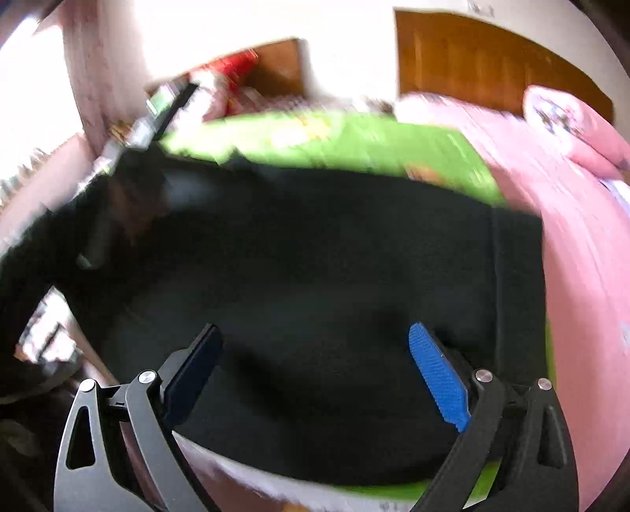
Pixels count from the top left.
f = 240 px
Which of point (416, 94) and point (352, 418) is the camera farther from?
point (416, 94)
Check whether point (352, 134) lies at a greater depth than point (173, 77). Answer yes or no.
no
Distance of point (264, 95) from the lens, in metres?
1.365 m
